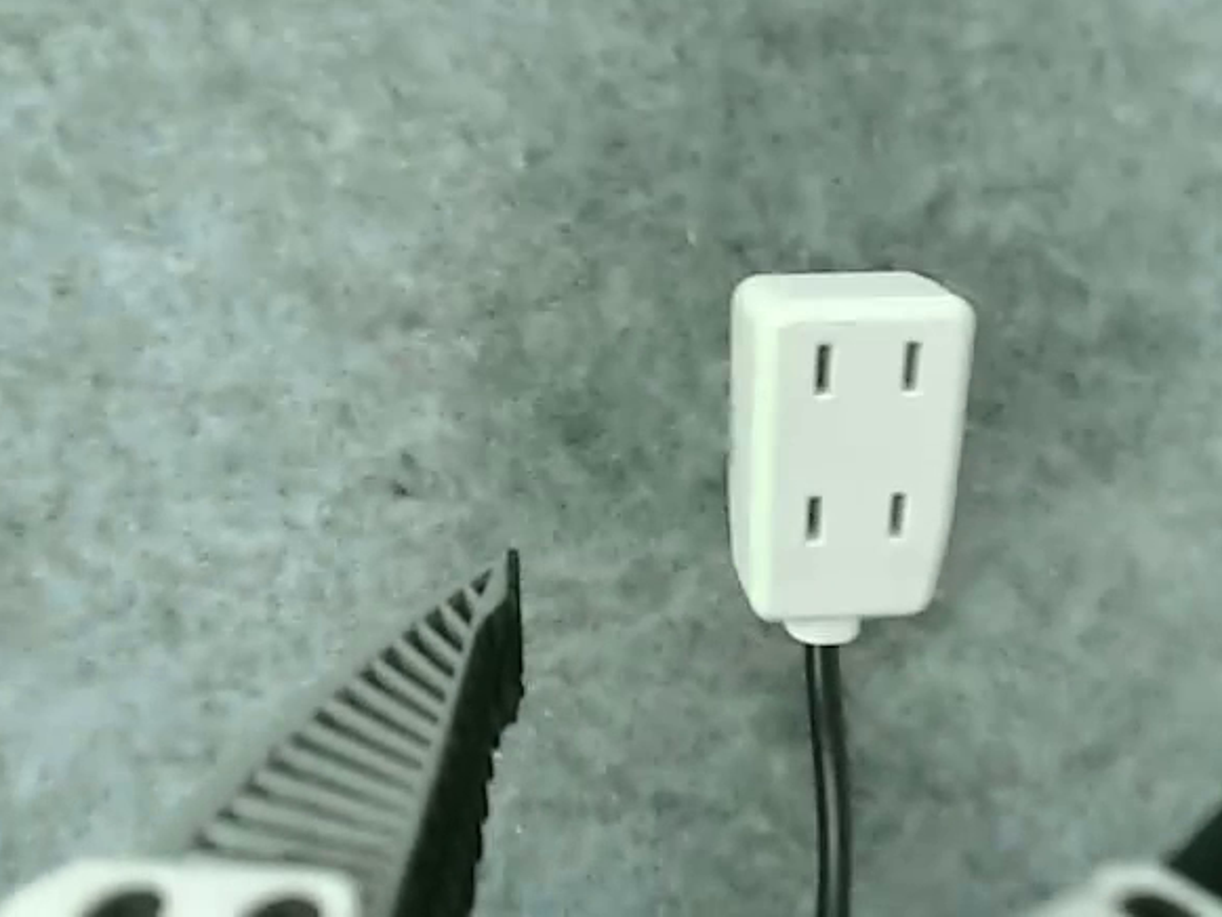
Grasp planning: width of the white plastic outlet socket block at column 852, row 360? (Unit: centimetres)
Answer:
3
